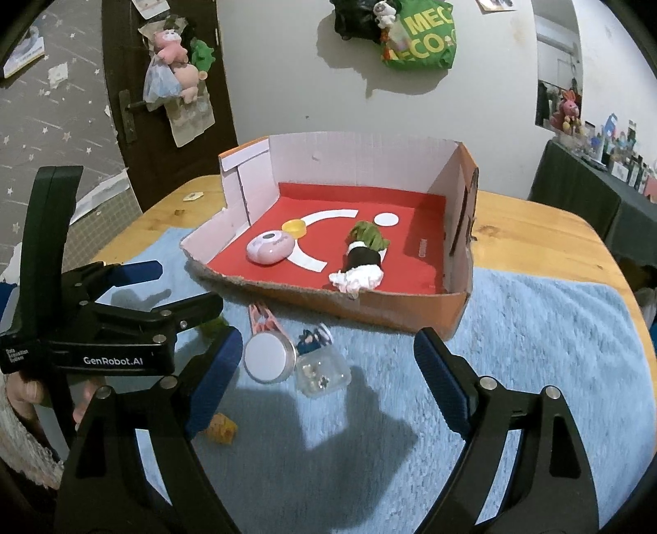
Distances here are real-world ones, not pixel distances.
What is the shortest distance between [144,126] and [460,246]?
1.323 m

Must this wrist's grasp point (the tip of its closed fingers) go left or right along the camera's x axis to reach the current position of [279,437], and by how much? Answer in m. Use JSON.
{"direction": "left", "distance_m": 0.033}

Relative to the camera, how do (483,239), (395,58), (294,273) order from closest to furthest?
(294,273) < (483,239) < (395,58)

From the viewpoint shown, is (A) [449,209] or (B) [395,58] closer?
(A) [449,209]

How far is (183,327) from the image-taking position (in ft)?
0.417

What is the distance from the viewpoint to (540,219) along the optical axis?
31.7 cm

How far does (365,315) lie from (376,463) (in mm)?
110

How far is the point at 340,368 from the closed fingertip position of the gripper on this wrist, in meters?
0.060

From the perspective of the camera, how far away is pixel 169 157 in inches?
40.93

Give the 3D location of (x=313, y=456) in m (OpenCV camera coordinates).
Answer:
(-0.008, 0.124, 0.126)

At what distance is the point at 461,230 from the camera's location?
0.227m

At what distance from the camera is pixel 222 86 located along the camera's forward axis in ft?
3.983

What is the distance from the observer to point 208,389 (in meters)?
0.073

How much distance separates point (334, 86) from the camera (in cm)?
108.7

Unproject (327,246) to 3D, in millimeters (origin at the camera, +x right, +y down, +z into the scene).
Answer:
(0, -18, 293)

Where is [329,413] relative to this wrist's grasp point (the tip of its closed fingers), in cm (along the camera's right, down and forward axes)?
(0.1, 6.6, 2.1)

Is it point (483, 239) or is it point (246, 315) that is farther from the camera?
point (483, 239)

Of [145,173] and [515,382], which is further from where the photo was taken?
[145,173]

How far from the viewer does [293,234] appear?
0.304 m

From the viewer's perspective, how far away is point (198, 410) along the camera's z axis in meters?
0.063

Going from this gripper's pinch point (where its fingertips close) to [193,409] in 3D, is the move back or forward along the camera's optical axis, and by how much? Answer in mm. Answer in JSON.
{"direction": "back", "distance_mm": 69}

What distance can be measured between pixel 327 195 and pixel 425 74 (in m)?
1.048

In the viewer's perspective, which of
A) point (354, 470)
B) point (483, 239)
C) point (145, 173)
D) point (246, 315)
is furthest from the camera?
point (145, 173)

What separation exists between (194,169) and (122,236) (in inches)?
39.03

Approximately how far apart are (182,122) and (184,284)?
1225 millimetres

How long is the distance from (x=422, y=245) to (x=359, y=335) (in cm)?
13.5

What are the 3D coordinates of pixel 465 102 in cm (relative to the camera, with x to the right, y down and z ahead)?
(66.1, -76.0, 89.7)
